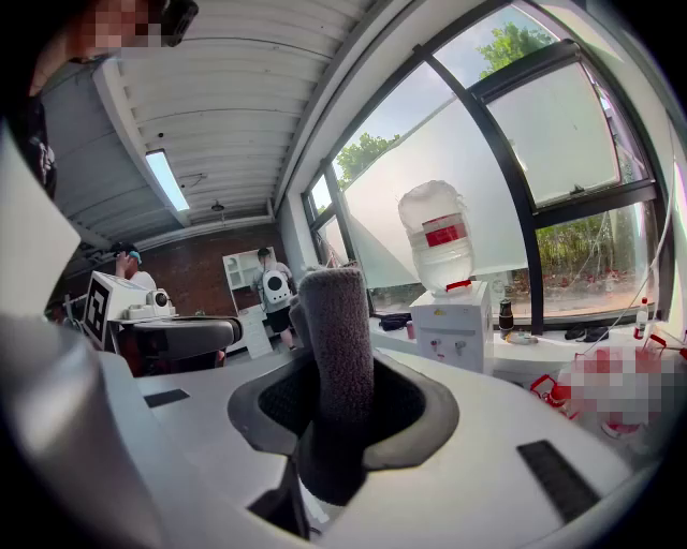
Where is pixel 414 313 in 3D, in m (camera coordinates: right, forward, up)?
(0.315, 0.686, -0.192)

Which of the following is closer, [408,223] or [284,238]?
[408,223]

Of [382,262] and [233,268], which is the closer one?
[382,262]

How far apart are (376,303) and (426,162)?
1.651 meters

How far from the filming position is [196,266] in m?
2.463

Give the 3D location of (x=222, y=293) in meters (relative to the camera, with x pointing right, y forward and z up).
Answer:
(-2.353, 2.699, -0.431)

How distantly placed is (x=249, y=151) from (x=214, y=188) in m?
0.905

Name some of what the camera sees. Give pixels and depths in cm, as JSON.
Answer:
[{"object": "cloth", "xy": [335, 323], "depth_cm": 7.4}]

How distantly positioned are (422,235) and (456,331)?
411mm

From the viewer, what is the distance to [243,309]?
9.498 feet

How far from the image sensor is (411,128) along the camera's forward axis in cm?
101.9

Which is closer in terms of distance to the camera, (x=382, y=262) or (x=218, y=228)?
(x=382, y=262)

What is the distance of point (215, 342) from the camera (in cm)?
11.4

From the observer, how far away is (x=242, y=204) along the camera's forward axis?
2.829 m

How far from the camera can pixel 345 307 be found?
75 millimetres

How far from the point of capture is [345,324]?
0.074 meters

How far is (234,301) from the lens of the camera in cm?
279.5

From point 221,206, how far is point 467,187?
3010 mm
